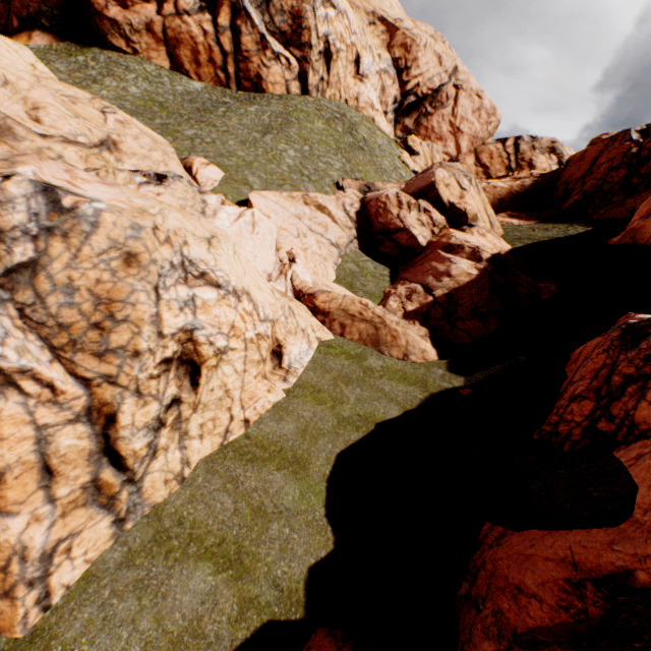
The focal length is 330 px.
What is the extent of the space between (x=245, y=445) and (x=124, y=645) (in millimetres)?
5125

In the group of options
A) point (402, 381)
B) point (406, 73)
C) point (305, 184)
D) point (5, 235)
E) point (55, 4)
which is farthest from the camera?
point (406, 73)

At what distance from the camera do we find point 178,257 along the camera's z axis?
28.8 ft

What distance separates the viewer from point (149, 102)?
30828 millimetres

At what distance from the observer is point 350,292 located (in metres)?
19.9

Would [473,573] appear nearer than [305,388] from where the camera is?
Yes

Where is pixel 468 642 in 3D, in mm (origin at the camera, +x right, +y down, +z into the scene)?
(3139, 6959, 7148)

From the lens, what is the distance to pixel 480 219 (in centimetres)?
2759

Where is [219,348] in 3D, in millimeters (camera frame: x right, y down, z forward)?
(-3138, 676, 9609)

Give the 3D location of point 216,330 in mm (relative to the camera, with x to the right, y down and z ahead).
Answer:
(-3189, 133, 9492)

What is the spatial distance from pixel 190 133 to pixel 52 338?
26624 millimetres

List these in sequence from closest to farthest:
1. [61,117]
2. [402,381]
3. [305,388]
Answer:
[305,388], [402,381], [61,117]

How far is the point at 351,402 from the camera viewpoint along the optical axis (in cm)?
1321

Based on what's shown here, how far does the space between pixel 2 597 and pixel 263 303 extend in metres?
9.15

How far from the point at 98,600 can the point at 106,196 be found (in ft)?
32.2

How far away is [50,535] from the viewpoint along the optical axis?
23.3 feet

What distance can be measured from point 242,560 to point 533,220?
40141mm

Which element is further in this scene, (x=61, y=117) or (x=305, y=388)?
(x=61, y=117)

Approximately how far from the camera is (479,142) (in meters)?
64.6

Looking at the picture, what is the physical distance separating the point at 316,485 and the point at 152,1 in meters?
48.7

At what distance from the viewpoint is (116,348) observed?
7.58m

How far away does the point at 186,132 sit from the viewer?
90.6 feet

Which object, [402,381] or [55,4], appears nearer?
[402,381]
